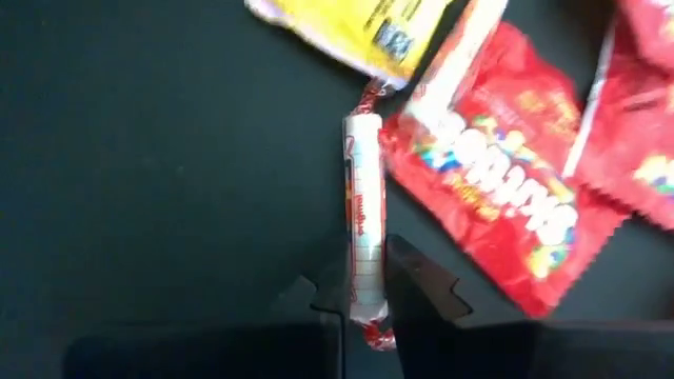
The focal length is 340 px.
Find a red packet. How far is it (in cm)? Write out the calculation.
Pixel: (476, 152)
Opposite edges: (427, 72), (598, 250)
Apparent span = √((598 − 427)² + (250 − 72)²) = 247 px
True span ≈ 8.3 cm
Distance = focal length × true span ÷ apparent span = 340 × 8.3 ÷ 247 = 11.4 cm
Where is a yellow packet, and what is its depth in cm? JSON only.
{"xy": [373, 33], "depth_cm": 11.3}
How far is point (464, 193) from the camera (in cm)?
11.0
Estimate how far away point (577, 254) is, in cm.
11.3
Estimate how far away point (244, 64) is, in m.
0.118
